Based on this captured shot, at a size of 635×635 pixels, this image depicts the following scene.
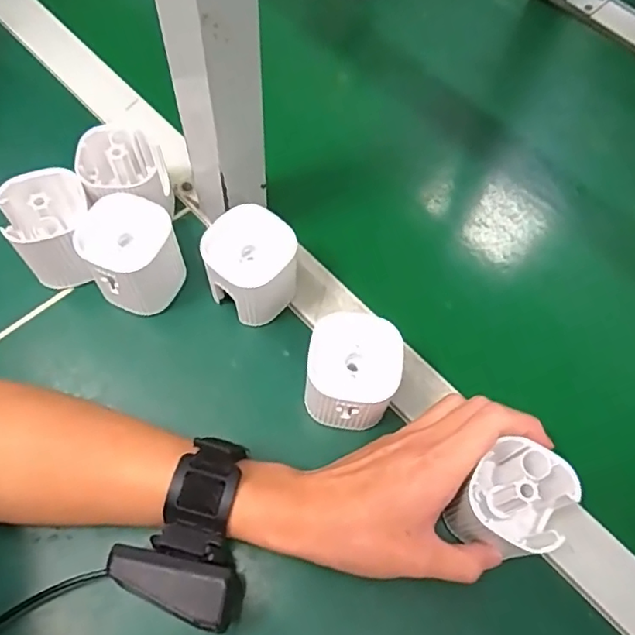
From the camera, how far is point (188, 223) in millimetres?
449

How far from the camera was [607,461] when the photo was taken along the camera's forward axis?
0.479 m

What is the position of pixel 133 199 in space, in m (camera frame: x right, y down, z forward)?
(-0.120, -0.077, 0.373)

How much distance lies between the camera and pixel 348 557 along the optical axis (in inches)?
11.81

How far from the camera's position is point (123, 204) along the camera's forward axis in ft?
1.216

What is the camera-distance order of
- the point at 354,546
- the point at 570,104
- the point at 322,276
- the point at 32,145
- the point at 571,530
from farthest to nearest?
1. the point at 570,104
2. the point at 32,145
3. the point at 322,276
4. the point at 571,530
5. the point at 354,546

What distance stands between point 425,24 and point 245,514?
514 millimetres

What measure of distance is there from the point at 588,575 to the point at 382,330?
19.3 cm

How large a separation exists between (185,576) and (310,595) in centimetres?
7.8

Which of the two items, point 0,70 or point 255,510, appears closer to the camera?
point 255,510

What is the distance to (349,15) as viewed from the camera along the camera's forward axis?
597 millimetres

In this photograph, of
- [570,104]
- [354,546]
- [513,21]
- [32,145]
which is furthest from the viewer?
[513,21]

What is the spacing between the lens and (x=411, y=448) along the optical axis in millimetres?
318

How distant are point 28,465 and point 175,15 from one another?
47.6 centimetres

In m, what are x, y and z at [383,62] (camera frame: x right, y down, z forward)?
(0.066, -0.256, 0.572)

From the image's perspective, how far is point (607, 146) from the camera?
20.33 inches

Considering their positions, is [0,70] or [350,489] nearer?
[350,489]

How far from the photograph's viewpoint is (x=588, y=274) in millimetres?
481

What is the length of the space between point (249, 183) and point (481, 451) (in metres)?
0.232

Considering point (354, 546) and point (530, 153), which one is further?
point (530, 153)

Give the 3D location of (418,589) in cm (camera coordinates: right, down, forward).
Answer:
(5.8, 15.7, 32.9)

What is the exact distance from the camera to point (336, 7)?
592mm

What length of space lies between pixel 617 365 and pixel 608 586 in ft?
0.664
